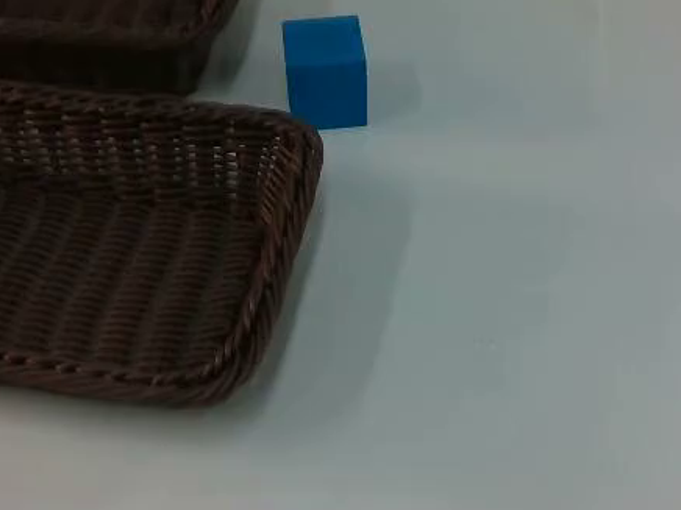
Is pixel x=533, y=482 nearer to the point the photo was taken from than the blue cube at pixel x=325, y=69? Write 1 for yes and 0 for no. 1
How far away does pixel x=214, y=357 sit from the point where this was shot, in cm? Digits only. 42.2
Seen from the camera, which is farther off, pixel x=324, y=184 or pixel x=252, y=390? pixel x=324, y=184
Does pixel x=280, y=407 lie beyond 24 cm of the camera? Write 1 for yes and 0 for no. 1
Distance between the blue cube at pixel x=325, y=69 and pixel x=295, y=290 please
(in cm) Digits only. 14.6
